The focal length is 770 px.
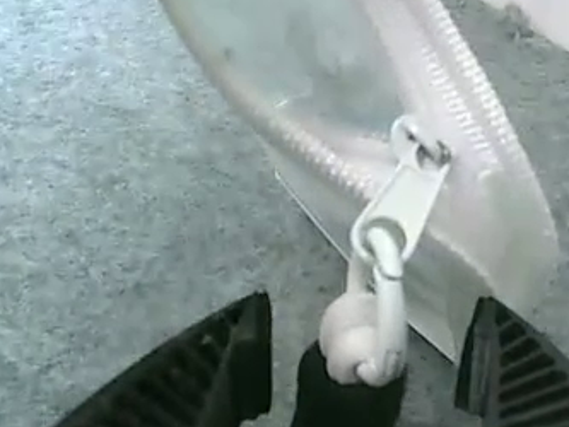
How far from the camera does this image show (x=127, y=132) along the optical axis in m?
0.373

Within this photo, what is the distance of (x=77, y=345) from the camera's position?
0.936ft

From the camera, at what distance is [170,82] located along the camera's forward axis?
15.97 inches

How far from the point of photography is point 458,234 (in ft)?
0.518

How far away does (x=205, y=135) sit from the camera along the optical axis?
14.84 inches

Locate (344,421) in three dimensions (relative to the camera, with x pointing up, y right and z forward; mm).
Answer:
(-36, 11, 138)

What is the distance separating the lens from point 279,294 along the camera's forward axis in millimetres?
310

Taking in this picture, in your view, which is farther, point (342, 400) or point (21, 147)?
point (21, 147)

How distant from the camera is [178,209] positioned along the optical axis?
339 mm

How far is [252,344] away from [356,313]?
0.082ft

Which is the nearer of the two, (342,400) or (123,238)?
(342,400)

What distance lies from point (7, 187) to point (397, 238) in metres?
0.246

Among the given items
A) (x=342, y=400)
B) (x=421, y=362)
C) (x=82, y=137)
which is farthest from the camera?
(x=82, y=137)

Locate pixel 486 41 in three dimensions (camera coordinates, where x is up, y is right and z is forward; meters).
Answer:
(0.108, 0.127, 0.474)

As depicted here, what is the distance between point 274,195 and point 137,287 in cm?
7.8

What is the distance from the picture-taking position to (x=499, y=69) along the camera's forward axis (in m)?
0.453

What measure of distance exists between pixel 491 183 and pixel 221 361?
0.070 m
